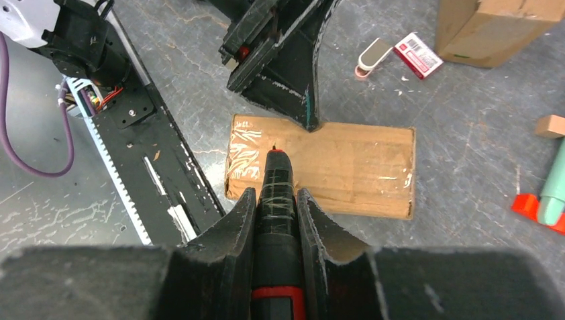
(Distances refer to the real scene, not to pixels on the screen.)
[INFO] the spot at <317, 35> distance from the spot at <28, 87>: 0.568 m.
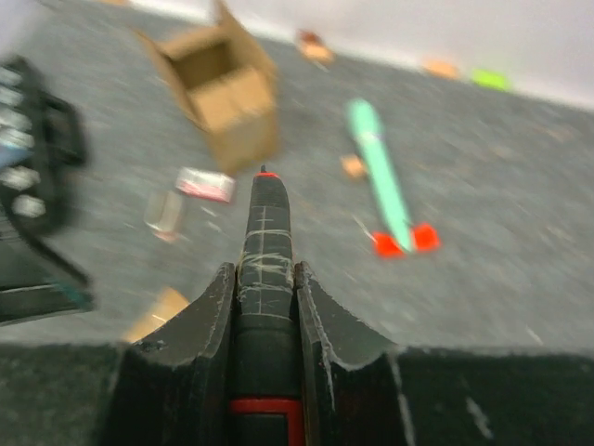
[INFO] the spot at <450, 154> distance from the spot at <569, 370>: 0.627 m.
